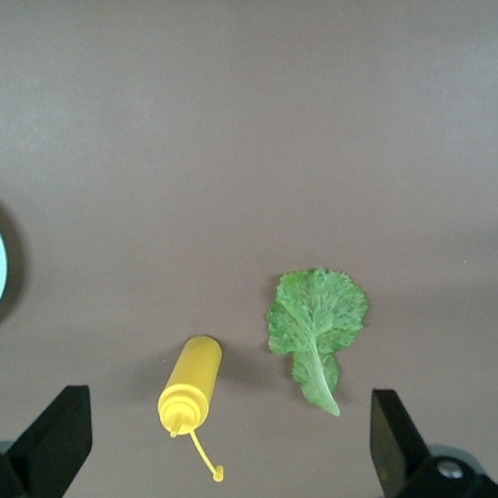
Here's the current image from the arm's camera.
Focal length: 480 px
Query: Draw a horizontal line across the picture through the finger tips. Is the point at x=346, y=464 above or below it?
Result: below
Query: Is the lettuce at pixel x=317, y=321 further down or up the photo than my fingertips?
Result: up
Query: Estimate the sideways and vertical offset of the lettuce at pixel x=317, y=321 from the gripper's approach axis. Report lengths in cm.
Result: 7.3 centimetres to the right, then 9.4 centimetres down
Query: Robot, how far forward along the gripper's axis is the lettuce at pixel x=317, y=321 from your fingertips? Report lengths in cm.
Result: 37.8 centimetres
